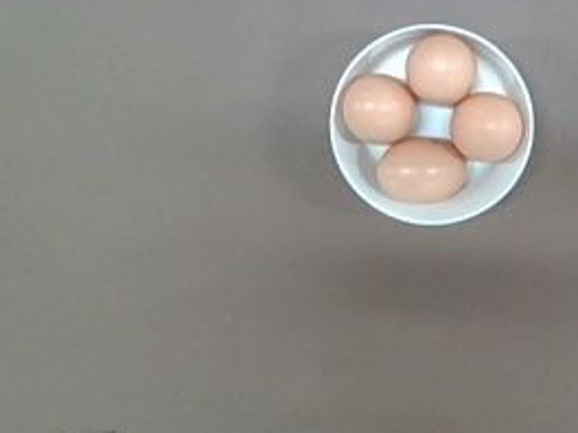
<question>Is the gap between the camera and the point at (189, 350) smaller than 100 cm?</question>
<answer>Yes.</answer>
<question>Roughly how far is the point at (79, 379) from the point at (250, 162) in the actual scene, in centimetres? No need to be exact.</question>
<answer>About 20 cm.</answer>
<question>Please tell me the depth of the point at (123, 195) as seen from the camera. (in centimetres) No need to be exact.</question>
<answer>About 59 cm.</answer>
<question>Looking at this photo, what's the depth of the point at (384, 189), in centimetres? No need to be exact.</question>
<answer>About 51 cm.</answer>
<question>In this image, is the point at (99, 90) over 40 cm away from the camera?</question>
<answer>Yes.</answer>
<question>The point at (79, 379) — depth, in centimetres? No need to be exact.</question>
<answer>About 63 cm.</answer>
